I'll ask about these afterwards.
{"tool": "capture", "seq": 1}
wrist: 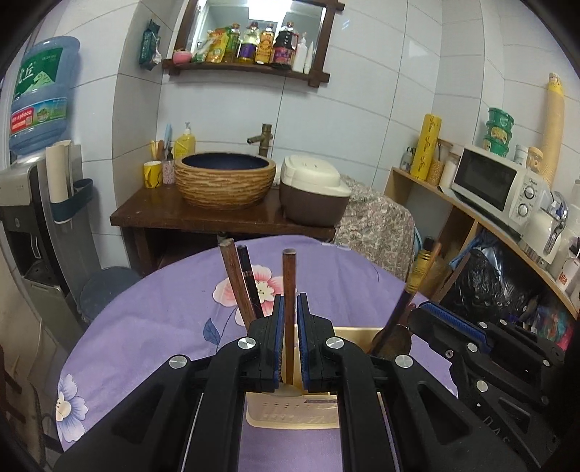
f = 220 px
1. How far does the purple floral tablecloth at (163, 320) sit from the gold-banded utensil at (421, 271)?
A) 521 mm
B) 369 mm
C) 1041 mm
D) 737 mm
B)
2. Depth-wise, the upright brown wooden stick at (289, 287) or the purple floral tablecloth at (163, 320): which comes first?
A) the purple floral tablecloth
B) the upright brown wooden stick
B)
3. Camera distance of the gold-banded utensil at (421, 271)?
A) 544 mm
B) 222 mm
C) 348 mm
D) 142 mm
D)
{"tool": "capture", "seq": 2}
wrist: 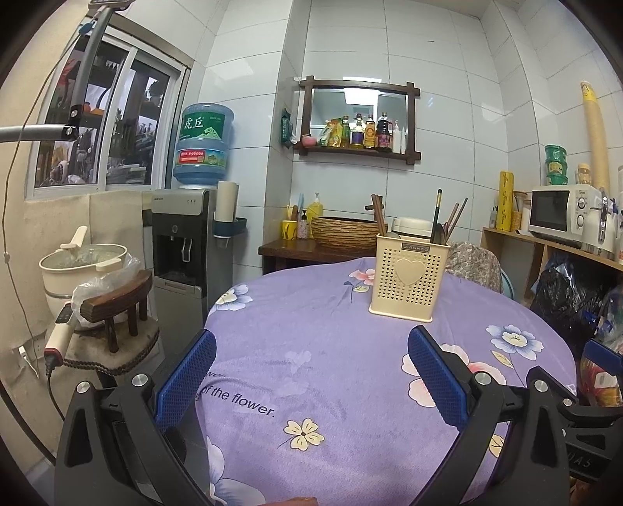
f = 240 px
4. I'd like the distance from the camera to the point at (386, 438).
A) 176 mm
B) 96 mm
A)
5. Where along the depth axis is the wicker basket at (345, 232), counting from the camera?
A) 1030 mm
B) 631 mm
A)
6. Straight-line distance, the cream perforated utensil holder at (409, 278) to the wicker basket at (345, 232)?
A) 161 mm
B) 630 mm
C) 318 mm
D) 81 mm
B)
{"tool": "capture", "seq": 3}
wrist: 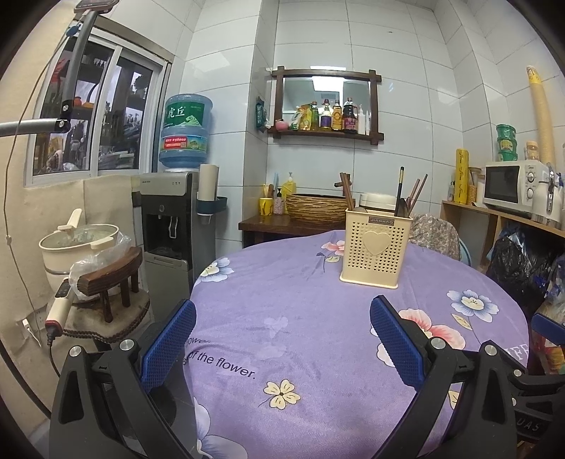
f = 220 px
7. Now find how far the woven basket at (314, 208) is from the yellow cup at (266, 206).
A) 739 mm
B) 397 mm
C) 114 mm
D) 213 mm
B)
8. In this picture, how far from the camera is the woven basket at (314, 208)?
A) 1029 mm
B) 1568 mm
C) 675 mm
A)
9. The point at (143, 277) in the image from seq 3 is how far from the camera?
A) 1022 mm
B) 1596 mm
A)
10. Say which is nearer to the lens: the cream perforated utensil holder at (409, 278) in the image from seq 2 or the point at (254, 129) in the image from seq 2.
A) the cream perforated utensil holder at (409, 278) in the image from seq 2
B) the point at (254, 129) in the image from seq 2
A)
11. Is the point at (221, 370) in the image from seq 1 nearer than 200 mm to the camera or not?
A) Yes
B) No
A)
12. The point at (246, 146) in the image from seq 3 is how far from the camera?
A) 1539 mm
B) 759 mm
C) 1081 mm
C)
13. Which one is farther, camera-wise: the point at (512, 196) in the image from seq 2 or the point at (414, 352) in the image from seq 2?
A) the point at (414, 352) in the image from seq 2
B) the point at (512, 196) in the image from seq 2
B)
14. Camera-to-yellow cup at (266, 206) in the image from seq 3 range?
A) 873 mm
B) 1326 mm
B)
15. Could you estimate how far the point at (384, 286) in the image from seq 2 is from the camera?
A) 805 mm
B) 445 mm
B)
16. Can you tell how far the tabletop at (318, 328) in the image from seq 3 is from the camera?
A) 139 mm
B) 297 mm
B)
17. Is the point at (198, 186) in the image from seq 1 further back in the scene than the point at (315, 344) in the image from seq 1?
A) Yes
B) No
A)
